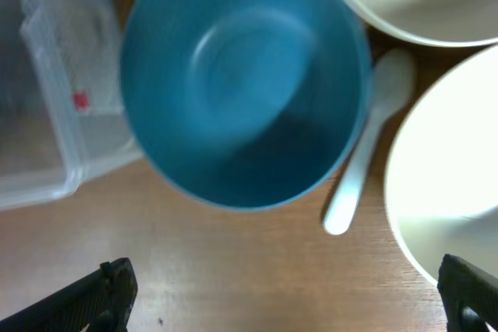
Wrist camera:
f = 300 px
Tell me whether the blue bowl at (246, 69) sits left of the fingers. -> yes
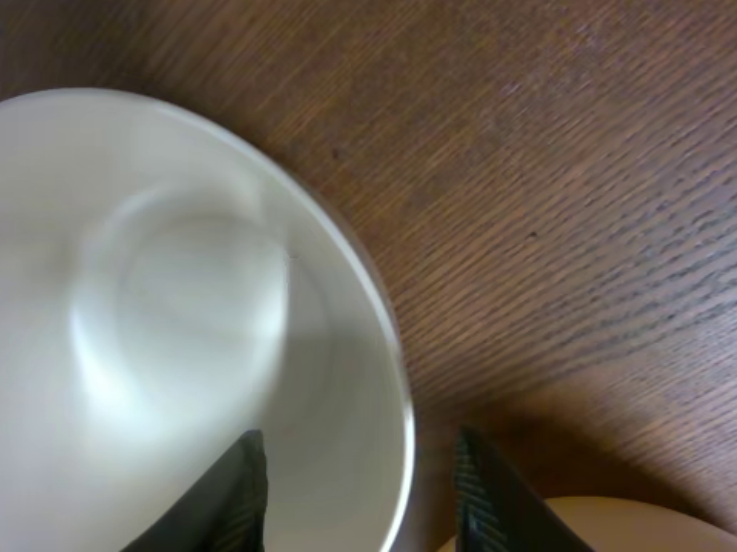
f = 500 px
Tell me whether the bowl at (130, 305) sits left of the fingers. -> yes
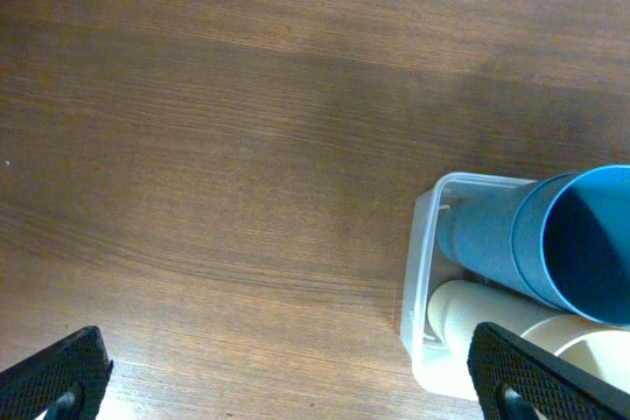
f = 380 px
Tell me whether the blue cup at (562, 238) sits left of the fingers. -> no
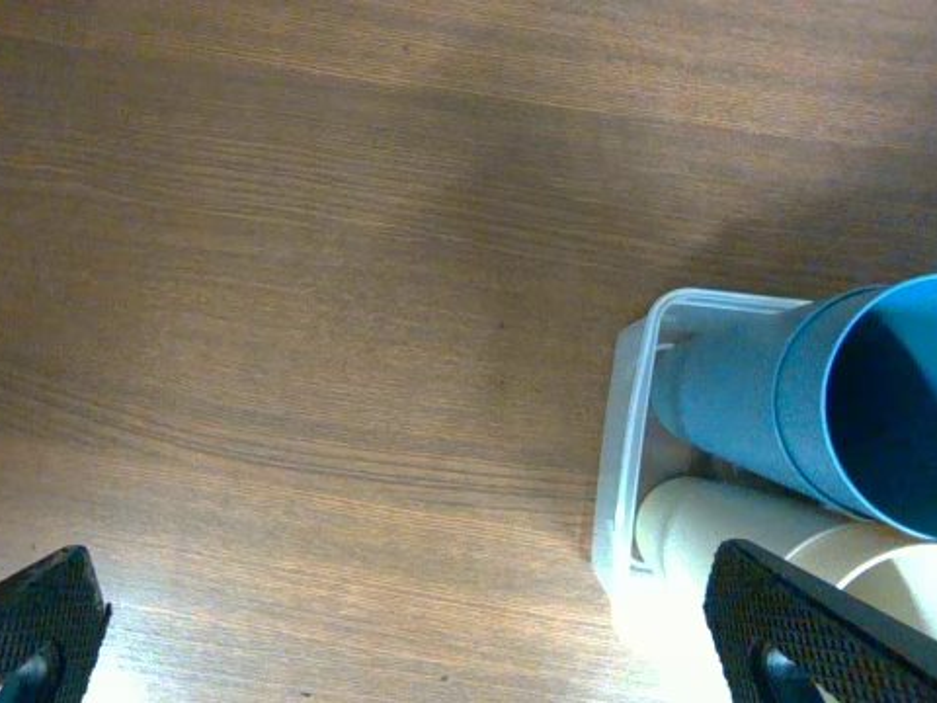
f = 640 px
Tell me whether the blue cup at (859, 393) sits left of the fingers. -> no
